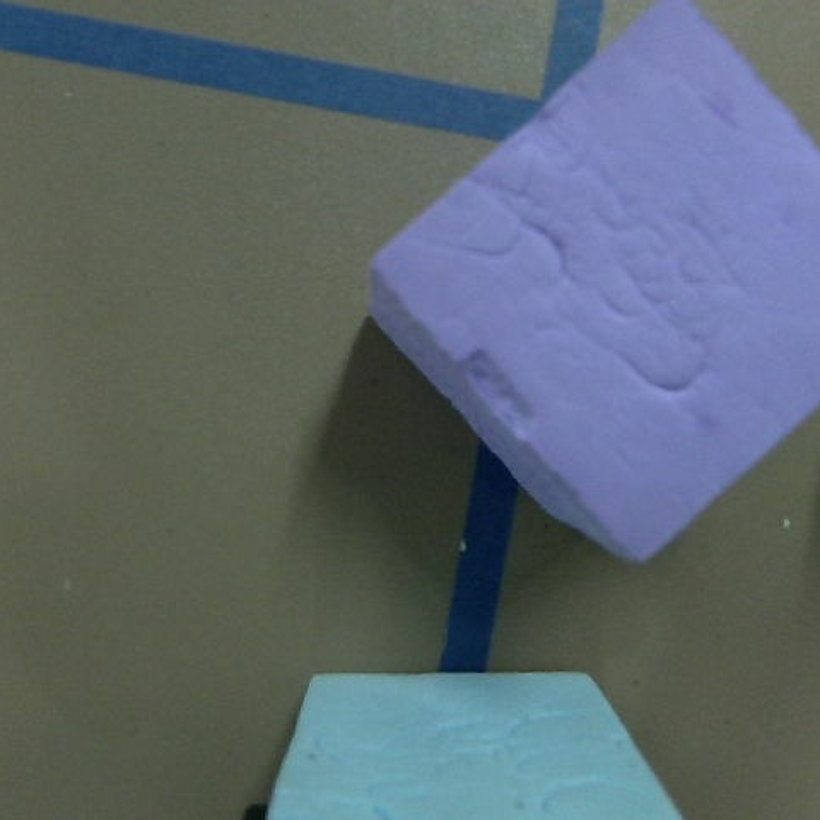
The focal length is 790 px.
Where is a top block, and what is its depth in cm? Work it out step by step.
Pixel: (656, 277)
Opposite edges: (513, 137), (779, 438)
Apparent size = √((779 - 513)² + (438 - 137)²) = 402 px
Physical size ≈ 5.7 cm
Depth = focal length × physical size / apparent size = 790 × 5.7 / 402 = 11.2 cm
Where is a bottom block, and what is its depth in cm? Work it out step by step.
Pixel: (393, 747)
Opposite edges: (291, 746), (632, 746)
Apparent size = 632 - 291 = 341 px
Physical size ≈ 5.9 cm
Depth = focal length × physical size / apparent size = 790 × 5.9 / 341 = 13.7 cm
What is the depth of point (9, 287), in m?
0.17
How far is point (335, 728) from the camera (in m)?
0.14
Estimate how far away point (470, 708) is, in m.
0.15
